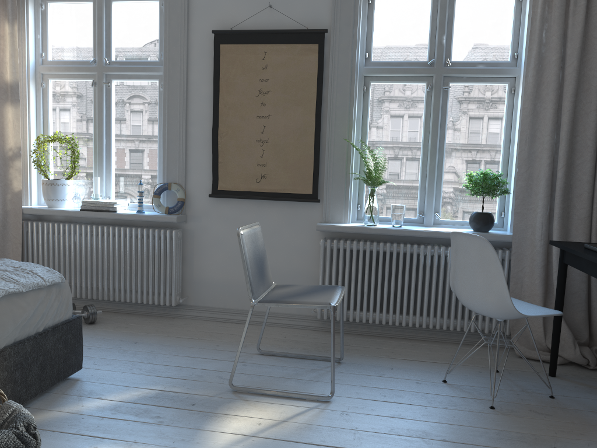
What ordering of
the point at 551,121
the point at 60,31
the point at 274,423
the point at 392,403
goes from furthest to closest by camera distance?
1. the point at 60,31
2. the point at 551,121
3. the point at 392,403
4. the point at 274,423

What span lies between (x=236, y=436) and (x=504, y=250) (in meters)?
2.09

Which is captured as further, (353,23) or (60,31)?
(60,31)

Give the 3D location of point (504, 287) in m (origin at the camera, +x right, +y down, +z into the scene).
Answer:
(0.95, 0.25, 2.40)

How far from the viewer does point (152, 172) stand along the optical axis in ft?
12.7

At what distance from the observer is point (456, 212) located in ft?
11.5

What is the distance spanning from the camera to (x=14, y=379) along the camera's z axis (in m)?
2.15

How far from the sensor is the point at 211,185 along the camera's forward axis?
3.67 meters

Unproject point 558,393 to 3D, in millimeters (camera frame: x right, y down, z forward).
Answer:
(1346, 826, 2672)

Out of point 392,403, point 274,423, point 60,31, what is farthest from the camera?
point 60,31

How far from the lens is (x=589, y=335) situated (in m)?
3.12

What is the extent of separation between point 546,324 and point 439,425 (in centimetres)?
128

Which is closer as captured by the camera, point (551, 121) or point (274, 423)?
point (274, 423)

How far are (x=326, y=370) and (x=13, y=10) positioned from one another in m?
3.20

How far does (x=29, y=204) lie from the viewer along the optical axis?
3928mm

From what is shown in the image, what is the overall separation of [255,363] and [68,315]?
1017 mm

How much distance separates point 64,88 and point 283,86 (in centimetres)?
174

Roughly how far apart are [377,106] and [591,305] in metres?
1.82

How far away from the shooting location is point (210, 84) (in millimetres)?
3596

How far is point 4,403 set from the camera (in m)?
1.65

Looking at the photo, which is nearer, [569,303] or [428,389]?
[428,389]

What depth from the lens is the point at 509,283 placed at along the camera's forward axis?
129 inches

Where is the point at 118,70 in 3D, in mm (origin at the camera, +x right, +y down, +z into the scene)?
(-1319, -1192, 3779)
